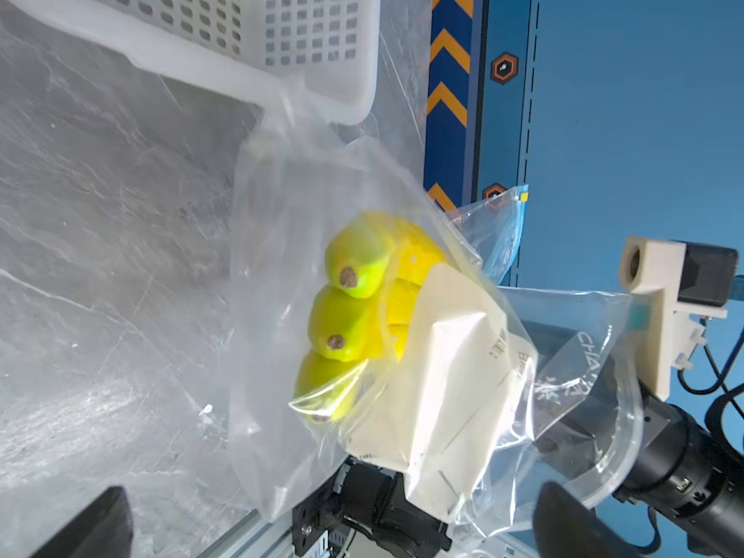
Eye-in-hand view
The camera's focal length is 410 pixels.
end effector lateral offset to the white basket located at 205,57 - 6 cm to the left
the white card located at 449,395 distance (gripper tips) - 9 cm
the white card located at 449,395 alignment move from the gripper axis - 5 cm to the right, 3 cm down
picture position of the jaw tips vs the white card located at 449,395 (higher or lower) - lower
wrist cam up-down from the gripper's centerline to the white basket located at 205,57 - 8 cm up
